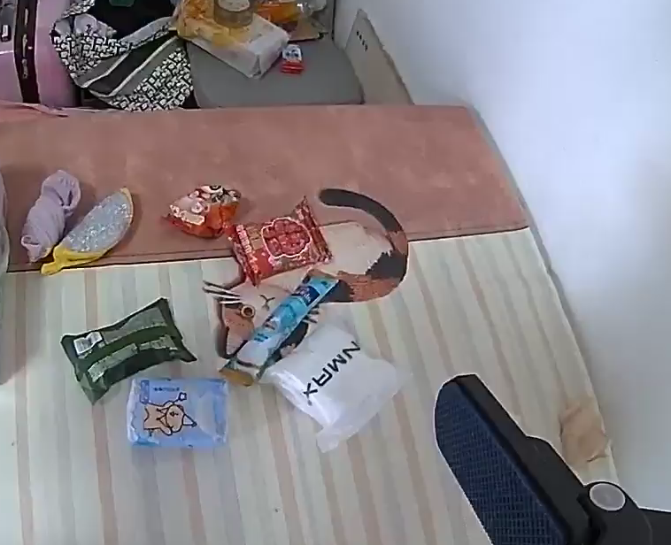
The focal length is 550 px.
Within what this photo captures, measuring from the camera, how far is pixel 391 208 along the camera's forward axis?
75.7cm

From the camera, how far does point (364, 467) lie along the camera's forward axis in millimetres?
587

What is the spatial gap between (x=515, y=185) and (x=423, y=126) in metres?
0.181

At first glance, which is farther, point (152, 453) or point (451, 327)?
point (451, 327)

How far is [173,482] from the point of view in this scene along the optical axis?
52.0 centimetres

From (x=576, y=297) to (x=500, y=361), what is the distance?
0.168 meters

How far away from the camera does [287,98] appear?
118.2 centimetres

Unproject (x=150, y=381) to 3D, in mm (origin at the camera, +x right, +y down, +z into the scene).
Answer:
(-185, 115, 527)

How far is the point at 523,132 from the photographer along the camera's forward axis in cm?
81.5

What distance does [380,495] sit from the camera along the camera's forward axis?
579 millimetres

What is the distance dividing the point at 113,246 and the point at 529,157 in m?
0.628

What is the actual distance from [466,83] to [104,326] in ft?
2.389

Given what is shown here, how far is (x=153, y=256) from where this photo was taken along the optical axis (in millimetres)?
624

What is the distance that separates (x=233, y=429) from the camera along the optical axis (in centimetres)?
56.6

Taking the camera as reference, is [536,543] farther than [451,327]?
No

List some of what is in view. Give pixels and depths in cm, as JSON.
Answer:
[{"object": "green pack", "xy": [126, 347], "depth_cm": 54.0}, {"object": "rolled lilac sock", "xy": [48, 211], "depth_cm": 57.3}, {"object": "white pouch", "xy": [335, 381], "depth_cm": 61.4}, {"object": "blue tissue pack", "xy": [176, 412], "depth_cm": 52.1}, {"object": "blue tube", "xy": [277, 324], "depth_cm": 60.5}, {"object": "striped cloth", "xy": [212, 541], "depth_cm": 50.4}]

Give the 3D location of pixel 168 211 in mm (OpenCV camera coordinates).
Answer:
(-208, -77, 657)

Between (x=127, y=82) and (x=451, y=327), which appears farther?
(x=127, y=82)
